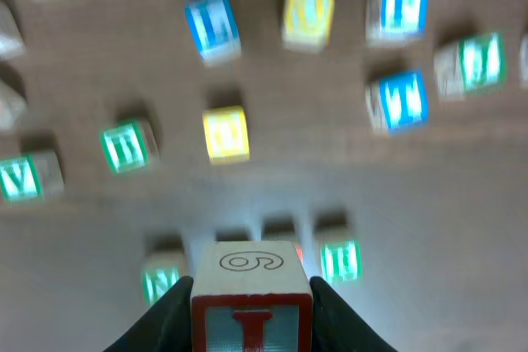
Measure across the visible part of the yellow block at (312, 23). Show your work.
True size ≈ 3.2 cm
Edges: (284, 23), (331, 23)
Size in the image = 331 - 284 = 47 px
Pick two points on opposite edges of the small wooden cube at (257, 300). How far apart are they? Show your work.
True size ≈ 2.9 cm
Edges: (191, 300), (312, 300)
Size in the image = 312 - 191 = 121 px
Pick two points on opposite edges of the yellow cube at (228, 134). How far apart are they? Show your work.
True size ≈ 2.8 cm
Edges: (206, 137), (246, 132)
Size in the image = √((246 - 206)² + (137 - 132)²) = 40 px
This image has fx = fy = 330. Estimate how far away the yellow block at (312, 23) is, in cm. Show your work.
Depth = focal length × true size / size in the image = 330 × 3.2 / 47 = 22.5 cm
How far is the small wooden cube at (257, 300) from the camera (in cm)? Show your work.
Depth = focal length × true size / size in the image = 330 × 2.9 / 121 = 7.9 cm
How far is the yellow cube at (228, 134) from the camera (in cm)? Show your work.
Depth = focal length × true size / size in the image = 330 × 2.8 / 40 = 23.1 cm
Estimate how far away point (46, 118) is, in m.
0.260
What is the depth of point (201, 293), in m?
0.078
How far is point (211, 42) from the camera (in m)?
0.220
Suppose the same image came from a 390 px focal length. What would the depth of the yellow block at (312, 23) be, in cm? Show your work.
Depth = focal length × true size / size in the image = 390 × 3.2 / 47 = 26.6 cm
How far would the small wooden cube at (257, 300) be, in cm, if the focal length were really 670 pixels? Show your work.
Depth = focal length × true size / size in the image = 670 × 2.9 / 121 = 16.1 cm
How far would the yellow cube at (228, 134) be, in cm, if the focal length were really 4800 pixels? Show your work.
Depth = focal length × true size / size in the image = 4800 × 2.8 / 40 = 336.0 cm
